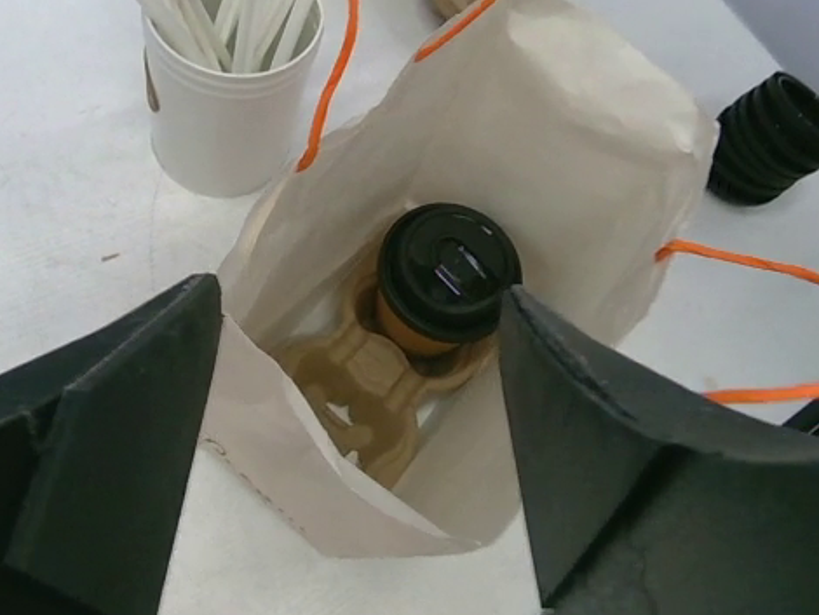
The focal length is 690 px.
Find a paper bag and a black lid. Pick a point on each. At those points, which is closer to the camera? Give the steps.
Paper bag: pixel (535, 122), depth ≈ 35.5 cm
Black lid: pixel (446, 269), depth ≈ 40.1 cm
Comparison: 35.5 < 40.1
Closer to the camera: paper bag
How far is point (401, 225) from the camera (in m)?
0.42
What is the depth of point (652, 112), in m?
0.31
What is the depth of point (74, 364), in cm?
9.4
